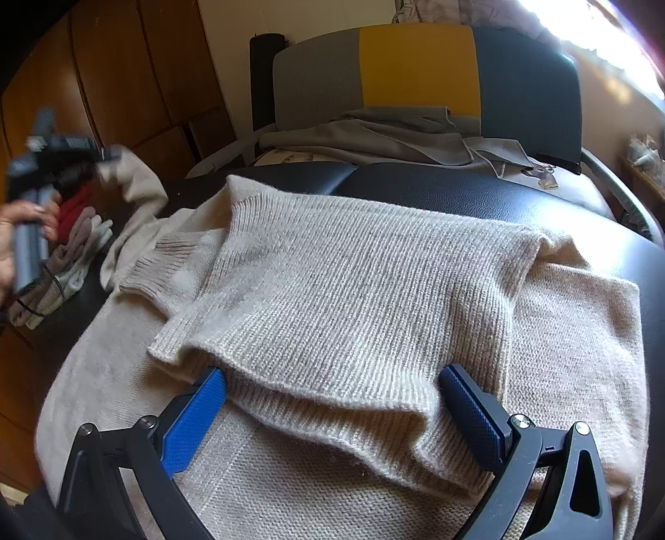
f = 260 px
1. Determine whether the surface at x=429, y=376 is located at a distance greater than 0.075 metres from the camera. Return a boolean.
True
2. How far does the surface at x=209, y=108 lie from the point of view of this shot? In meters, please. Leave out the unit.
0.925
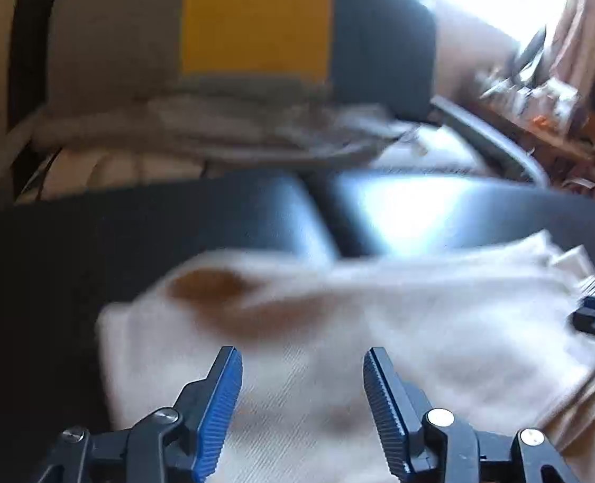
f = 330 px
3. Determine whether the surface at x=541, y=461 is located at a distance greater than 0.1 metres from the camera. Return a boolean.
False
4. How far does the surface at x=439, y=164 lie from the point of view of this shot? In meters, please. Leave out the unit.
0.687
